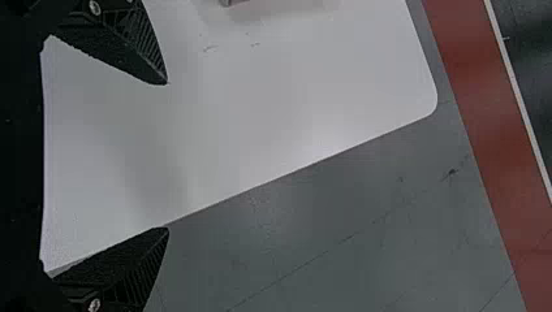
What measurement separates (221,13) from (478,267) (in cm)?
211.9

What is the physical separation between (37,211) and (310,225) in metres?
1.195

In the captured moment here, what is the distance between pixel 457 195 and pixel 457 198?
1.6cm

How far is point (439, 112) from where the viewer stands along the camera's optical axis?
1.773 metres

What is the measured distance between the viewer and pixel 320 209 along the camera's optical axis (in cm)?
126.8

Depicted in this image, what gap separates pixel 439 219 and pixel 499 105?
3.894ft

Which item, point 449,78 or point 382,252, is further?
point 449,78

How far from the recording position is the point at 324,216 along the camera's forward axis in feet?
4.175

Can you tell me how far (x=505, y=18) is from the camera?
2440 millimetres

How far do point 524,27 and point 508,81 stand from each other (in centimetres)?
75.6

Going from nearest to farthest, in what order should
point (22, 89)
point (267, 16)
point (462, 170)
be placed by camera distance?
1. point (22, 89)
2. point (267, 16)
3. point (462, 170)

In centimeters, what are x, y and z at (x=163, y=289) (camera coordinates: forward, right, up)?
(95.5, -39.7, -45.9)

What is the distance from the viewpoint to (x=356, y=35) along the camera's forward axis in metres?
0.360

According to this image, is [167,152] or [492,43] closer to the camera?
[167,152]

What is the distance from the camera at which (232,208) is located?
109.2cm

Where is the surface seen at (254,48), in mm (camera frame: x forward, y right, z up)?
(290, -26, 109)

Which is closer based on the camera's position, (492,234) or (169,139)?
(169,139)

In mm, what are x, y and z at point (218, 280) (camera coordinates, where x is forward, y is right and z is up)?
(1032, -227, -460)

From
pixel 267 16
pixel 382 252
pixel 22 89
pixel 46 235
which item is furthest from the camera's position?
pixel 382 252

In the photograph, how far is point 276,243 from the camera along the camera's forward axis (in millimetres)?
1152

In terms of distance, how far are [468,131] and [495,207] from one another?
555 millimetres

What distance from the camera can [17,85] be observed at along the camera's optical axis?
92 millimetres

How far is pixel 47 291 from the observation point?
95 millimetres
